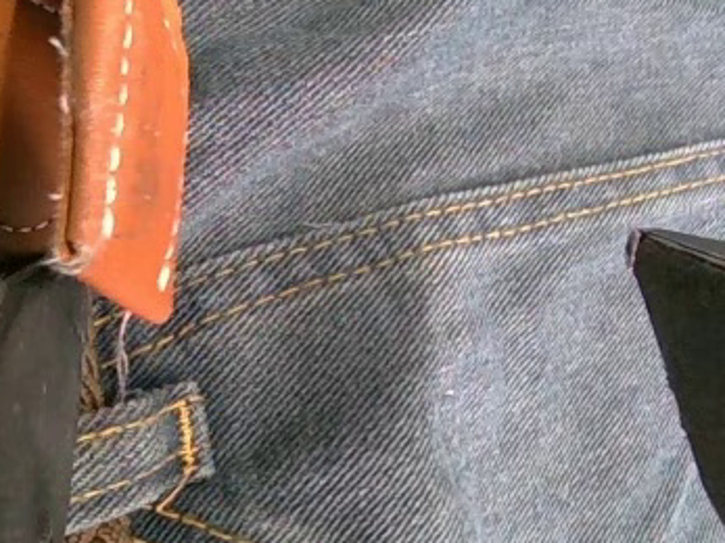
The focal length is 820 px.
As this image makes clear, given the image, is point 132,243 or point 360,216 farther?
point 360,216

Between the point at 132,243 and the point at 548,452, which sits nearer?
the point at 132,243

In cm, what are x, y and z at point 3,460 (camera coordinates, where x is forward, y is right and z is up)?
(6.8, -3.1, -1.6)

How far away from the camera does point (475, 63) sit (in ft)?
0.516

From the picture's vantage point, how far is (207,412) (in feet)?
0.383

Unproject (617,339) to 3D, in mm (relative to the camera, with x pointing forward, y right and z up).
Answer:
(161, 48, -13)

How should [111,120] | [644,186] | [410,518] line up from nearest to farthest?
[111,120], [410,518], [644,186]

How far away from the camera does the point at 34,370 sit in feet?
0.244

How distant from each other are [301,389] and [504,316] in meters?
0.043

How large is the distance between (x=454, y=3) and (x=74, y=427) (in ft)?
0.337

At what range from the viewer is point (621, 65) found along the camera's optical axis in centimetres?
18.1

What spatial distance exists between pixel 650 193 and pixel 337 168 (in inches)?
2.94

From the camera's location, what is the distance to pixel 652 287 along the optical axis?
10.3cm

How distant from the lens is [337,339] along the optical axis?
0.128m

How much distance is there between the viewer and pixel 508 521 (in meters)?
0.143

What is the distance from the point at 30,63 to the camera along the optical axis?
3.33 inches

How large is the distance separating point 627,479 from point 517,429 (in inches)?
0.98

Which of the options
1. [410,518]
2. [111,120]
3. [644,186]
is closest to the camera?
[111,120]

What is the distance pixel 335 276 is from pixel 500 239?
3.5 centimetres

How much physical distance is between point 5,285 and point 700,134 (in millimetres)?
161

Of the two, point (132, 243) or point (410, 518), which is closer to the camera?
point (132, 243)

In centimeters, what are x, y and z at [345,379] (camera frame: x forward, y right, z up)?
(12.6, -0.3, -1.6)

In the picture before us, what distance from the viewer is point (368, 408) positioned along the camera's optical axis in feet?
0.413
